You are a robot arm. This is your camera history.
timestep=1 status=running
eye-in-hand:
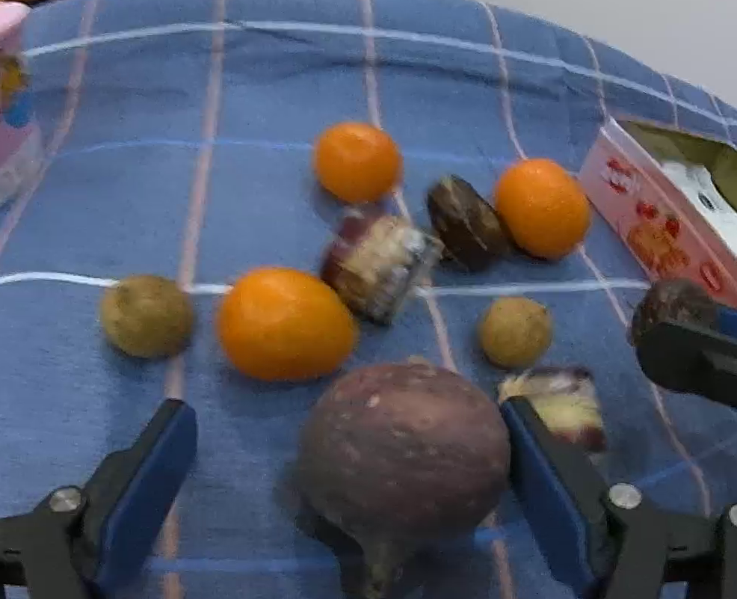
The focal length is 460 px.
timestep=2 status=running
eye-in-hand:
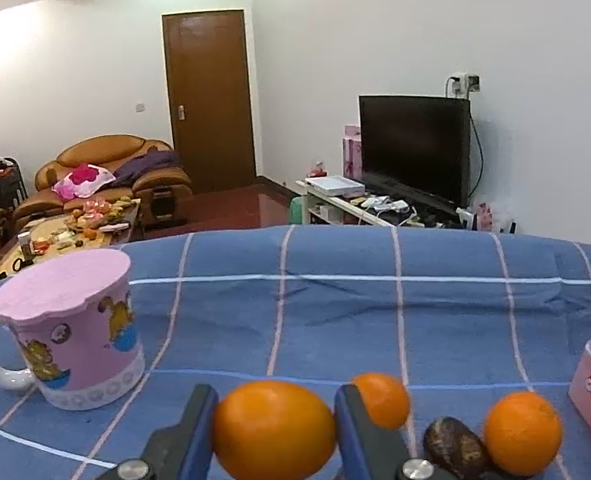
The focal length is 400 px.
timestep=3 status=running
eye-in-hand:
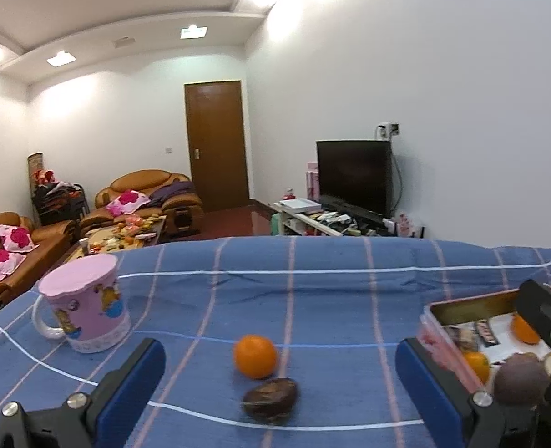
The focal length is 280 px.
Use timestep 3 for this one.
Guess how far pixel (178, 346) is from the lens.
approx. 9.6 inches

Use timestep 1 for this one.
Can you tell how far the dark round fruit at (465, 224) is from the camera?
approx. 6.6 inches

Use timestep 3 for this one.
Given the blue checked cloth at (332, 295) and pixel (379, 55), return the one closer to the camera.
the blue checked cloth at (332, 295)

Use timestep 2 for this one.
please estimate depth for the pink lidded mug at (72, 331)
approx. 7.8 inches

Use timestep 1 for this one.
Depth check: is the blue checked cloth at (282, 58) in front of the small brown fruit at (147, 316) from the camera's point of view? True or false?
false

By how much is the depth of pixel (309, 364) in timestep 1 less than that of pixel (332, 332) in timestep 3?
5.0 inches

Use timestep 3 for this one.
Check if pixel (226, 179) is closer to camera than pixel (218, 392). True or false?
false

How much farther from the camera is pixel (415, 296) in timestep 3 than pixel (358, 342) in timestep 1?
4.5 inches

